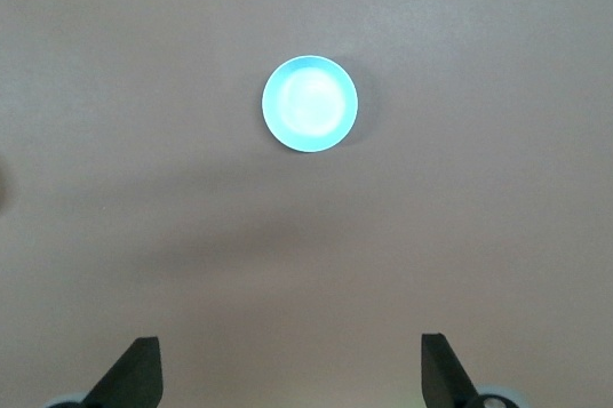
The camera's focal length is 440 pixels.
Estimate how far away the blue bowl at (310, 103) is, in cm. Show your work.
True size ≈ 12.4 cm
Edge pixels: (261, 104), (358, 104)
Apparent size = 358 - 261 = 97 px
Depth = focal length · true size / apparent size = 440 · 12.4 / 97 = 56.2 cm
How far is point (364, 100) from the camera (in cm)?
59.4
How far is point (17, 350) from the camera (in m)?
0.690
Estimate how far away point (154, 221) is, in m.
0.639
